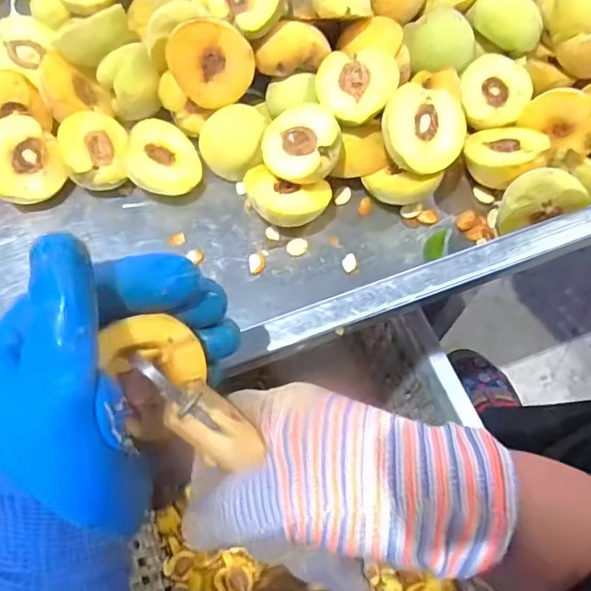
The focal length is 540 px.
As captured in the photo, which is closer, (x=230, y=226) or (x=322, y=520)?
(x=322, y=520)

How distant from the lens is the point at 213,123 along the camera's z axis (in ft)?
1.379

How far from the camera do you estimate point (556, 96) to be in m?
0.404

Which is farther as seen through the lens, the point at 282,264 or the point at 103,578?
the point at 282,264

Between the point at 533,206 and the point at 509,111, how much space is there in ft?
0.351

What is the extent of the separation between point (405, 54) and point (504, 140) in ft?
0.339

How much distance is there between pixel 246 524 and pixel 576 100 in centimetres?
37.3

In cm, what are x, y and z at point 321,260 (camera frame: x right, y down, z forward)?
(1.9, -2.6, 39.9)

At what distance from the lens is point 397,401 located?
2.031 feet

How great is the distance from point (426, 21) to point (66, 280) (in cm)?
37.1

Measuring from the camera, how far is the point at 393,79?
0.382m

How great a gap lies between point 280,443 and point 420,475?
5.5cm

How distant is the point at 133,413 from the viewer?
0.234m

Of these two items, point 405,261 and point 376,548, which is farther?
point 405,261

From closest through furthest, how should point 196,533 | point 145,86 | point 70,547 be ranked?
point 70,547 → point 196,533 → point 145,86

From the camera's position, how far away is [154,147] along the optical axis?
395mm

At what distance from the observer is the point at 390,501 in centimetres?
19.9

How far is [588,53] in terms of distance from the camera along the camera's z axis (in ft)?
1.353

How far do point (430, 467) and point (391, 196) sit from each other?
23.2 centimetres

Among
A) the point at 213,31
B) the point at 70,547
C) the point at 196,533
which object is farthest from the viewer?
the point at 213,31

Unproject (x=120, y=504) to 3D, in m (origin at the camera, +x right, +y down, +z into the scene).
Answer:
(-0.067, 0.080, 0.207)

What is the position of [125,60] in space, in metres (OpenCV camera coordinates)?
(-0.128, -0.178, 0.408)

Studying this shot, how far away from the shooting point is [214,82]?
404 mm
